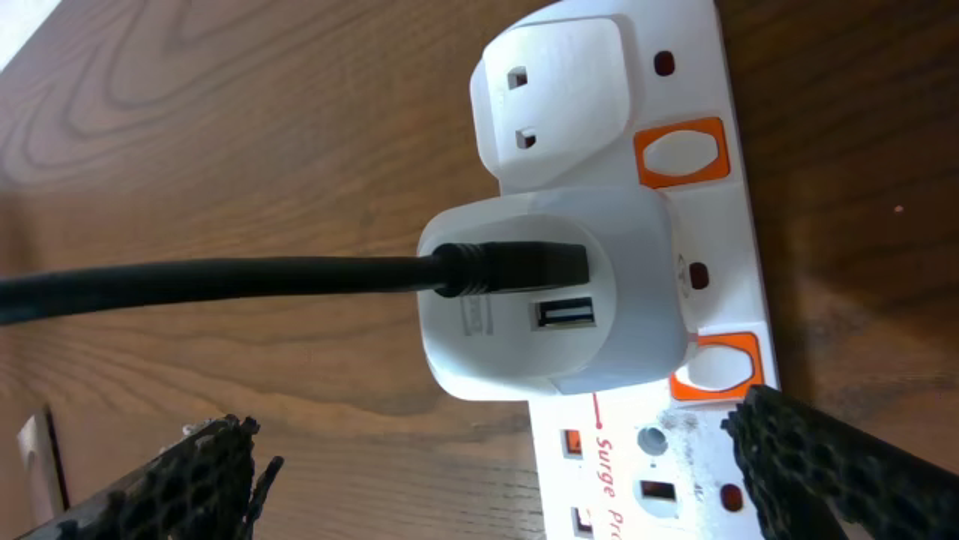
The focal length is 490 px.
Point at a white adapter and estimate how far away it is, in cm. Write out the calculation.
Location: (540, 321)
Edge pixels: (420, 311), (674, 276)
Size in the image = √((674 − 420)² + (311 − 276)²) = 256 px
Physical size ≈ 6.1 cm
Distance from the camera = focal length × physical size / size in the image = 490 × 6.1 / 256 = 11.7 cm
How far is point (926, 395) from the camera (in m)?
0.116
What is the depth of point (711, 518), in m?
0.123
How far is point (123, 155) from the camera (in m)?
0.357
